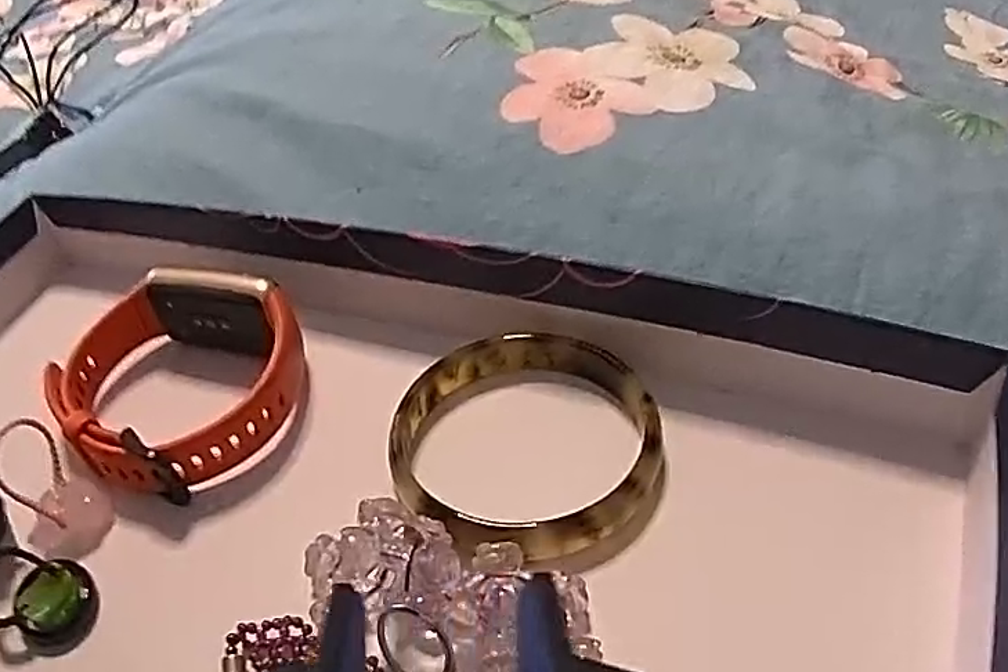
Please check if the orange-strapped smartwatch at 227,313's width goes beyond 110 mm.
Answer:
No.
